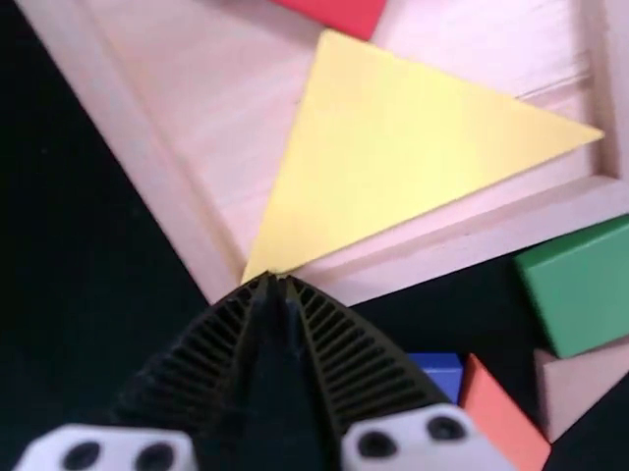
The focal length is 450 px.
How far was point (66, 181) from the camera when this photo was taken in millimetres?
119

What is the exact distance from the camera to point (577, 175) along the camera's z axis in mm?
121

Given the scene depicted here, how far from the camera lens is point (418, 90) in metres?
0.113

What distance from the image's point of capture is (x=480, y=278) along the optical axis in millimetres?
130

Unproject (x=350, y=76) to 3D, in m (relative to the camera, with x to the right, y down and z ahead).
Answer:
(0.010, -0.038, 0.112)

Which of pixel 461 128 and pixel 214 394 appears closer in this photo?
pixel 214 394

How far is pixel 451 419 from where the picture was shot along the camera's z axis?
79 mm

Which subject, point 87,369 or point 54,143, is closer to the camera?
point 54,143

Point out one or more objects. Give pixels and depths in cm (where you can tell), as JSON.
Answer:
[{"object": "yellow triangle", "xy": [393, 147], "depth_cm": 11.9}, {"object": "red triangle", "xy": [339, 11]}]

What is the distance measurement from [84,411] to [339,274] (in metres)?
0.104

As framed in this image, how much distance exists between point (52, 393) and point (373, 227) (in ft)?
0.404

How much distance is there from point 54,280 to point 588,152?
0.153m

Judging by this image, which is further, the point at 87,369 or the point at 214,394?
the point at 87,369

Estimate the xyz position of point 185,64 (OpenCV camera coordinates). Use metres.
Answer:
(-0.031, -0.041, 0.111)

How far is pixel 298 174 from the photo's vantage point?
123 millimetres

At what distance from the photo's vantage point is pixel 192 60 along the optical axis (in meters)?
0.111

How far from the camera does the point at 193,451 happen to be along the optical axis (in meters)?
0.073

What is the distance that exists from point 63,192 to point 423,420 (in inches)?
4.13
